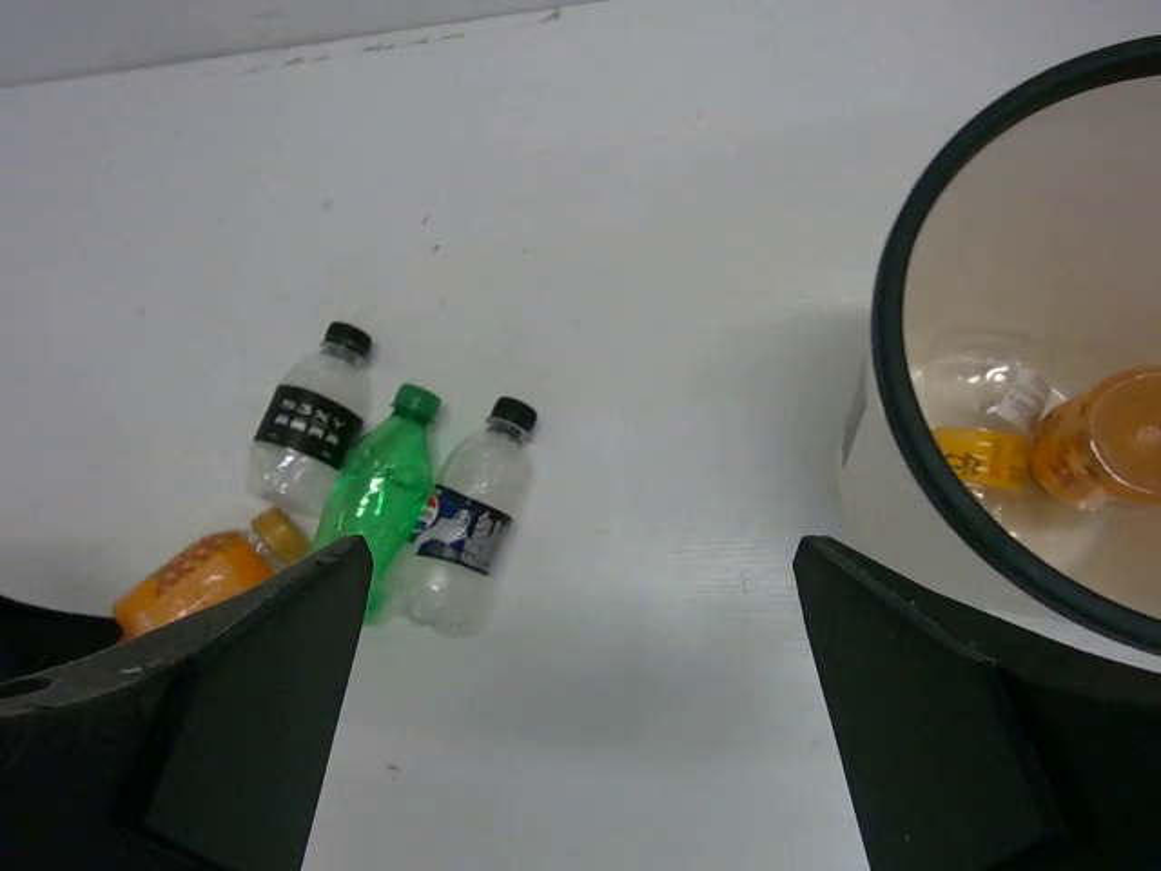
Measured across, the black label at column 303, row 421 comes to 3.9 cm.
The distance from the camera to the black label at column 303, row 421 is 47.0 cm.
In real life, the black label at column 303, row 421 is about 5.9 cm long.
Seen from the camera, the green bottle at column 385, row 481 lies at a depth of 46.7 cm.
